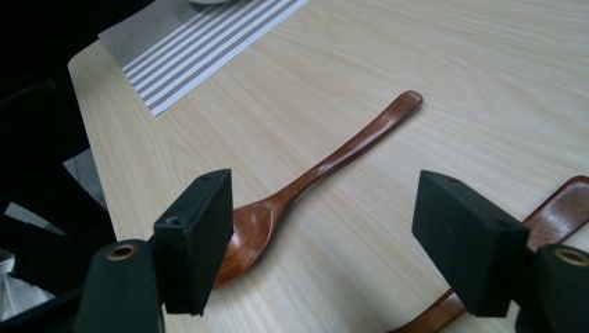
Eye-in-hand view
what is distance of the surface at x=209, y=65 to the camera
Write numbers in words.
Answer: Thirty-one centimetres
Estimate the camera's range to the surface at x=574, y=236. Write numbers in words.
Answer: Thirteen centimetres
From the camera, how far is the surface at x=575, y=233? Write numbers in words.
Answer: Thirteen centimetres
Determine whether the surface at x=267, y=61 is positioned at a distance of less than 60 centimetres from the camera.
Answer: Yes
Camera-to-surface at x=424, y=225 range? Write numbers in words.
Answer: Ten centimetres
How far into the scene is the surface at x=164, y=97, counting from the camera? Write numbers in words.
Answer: Thirty-one centimetres
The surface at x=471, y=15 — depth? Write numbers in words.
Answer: Twenty-three centimetres
